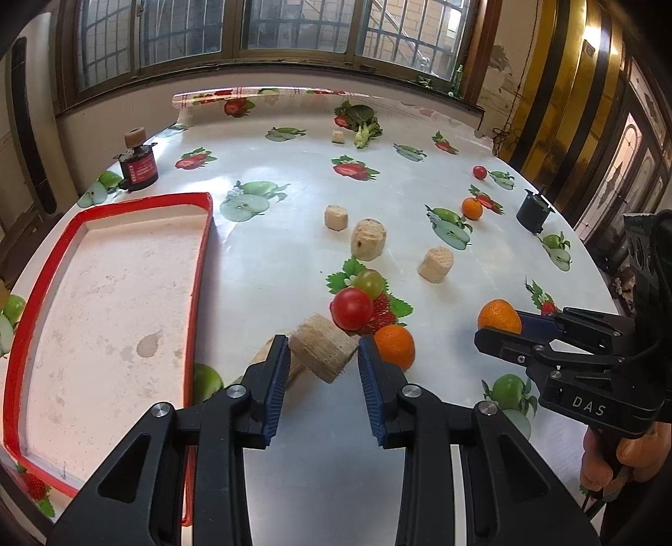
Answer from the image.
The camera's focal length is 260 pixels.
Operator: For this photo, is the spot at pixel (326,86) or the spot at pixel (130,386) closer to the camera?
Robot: Of the two, the spot at pixel (326,86) and the spot at pixel (130,386), the one nearest the camera is the spot at pixel (130,386).
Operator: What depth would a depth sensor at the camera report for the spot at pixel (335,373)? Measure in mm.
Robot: The distance between the lens and the spot at pixel (335,373) is 109 mm.
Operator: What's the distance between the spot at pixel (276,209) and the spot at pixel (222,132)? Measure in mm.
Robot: A string stretched from the spot at pixel (276,209) to the spot at pixel (222,132) would measure 319 mm.
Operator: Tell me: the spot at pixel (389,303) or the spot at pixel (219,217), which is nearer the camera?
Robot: Looking at the spot at pixel (389,303) and the spot at pixel (219,217), the camera sits closer to the spot at pixel (389,303).
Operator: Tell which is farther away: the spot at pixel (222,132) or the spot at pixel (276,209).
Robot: In terms of distance to the camera, between the spot at pixel (222,132) and the spot at pixel (276,209) the larger belongs to the spot at pixel (222,132).
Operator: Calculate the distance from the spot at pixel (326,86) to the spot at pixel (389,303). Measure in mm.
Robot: The direct distance between the spot at pixel (326,86) and the spot at pixel (389,303) works out to 1273 mm.
